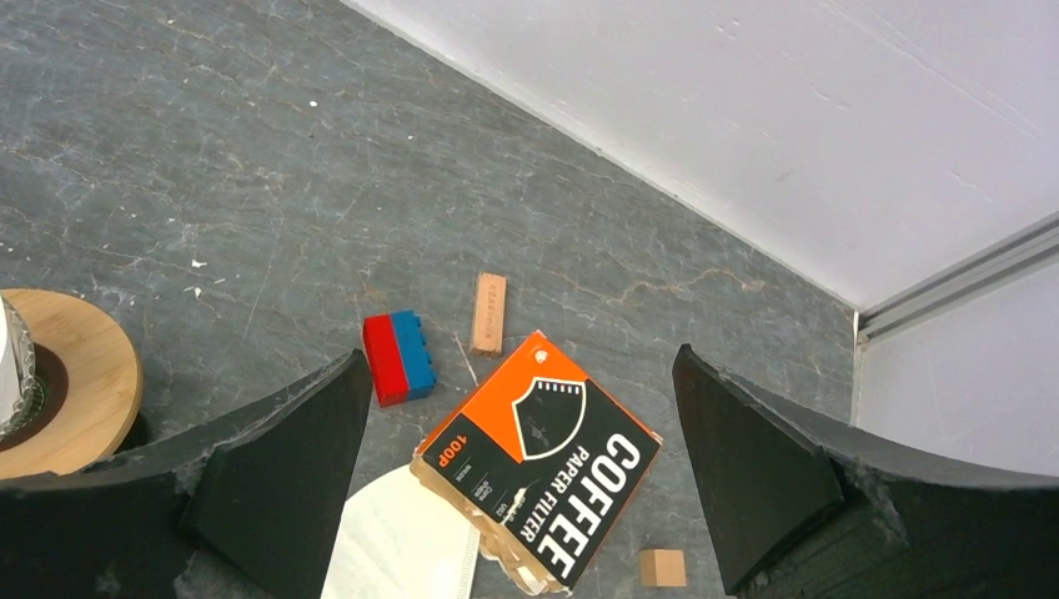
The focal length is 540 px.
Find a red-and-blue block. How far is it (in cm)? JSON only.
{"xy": [395, 342], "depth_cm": 41.0}
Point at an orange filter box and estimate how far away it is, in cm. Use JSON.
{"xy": [535, 458], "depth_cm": 37.7}
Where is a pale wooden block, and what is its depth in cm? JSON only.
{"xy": [487, 330], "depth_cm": 45.7}
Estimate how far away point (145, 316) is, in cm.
39.3
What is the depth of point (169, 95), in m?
0.483
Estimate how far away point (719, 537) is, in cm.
11.7
